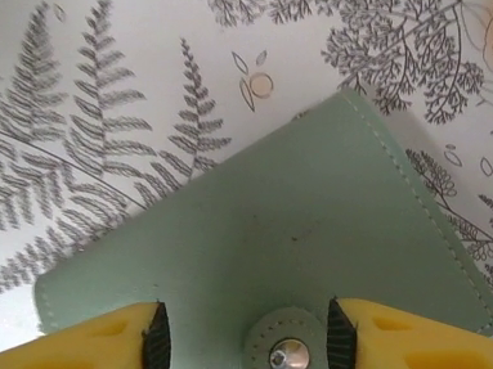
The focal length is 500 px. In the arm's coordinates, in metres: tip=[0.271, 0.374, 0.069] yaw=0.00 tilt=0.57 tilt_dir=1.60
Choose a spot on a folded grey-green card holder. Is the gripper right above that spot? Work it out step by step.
Folded grey-green card holder: at (278, 223)
Spot straight below the gripper: (251, 290)
Offset right in the image ≈ 0.008 m
Offset up in the image ≈ 0.017 m
Image right, in the arm's axes = (cos(yaw), sin(yaw)) = (cos(0.00), sin(0.00)) = (1.000, 0.000)
Image up, in the arm's axes = (-sin(yaw), cos(yaw)) = (0.000, 1.000)
Move = offset right * image right + offset up * image up = 0.008 * (1.000, 0.000) + 0.017 * (0.000, 1.000) = (0.008, 0.017) m
New position = tip + move = (0.271, 0.374) + (0.008, 0.017) = (0.279, 0.391) m
Length of the move = sqrt(0.008^2 + 0.017^2) = 0.019 m
Lined up (within 0.02 m)? 0.019 < 0.02, so yes
